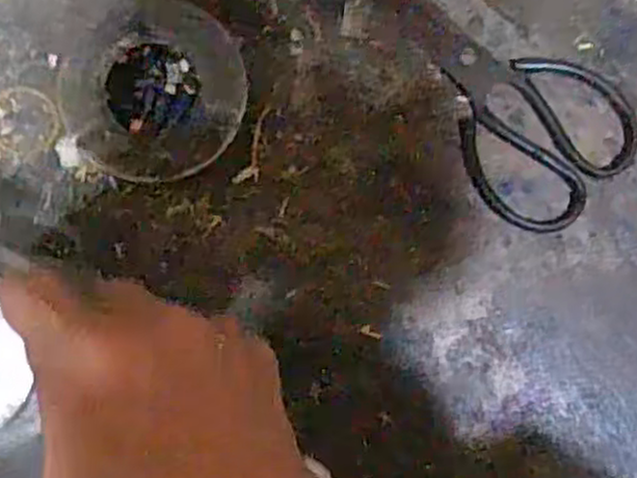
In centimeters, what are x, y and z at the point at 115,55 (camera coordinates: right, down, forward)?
(-11.9, -10.8, 46.2)

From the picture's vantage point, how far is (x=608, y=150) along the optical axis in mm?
465

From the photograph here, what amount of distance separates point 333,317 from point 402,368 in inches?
2.05

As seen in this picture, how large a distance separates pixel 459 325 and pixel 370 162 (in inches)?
4.50

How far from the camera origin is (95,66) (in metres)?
0.459

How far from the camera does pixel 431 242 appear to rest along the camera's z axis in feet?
1.520

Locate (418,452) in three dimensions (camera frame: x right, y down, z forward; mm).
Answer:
(60, 128, 447)

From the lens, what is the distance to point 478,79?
1.544 ft

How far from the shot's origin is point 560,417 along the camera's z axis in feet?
1.469

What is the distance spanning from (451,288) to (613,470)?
0.147 m

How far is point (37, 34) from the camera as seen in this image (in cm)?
50.0

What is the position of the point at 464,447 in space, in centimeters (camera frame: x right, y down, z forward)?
(8.8, 12.6, 44.8)

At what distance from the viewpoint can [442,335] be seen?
458mm

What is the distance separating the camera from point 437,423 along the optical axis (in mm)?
450

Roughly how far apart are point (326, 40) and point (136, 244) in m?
0.173

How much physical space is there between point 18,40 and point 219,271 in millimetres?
195

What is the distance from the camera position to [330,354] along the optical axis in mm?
461

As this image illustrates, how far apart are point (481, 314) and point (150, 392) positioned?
27.0cm
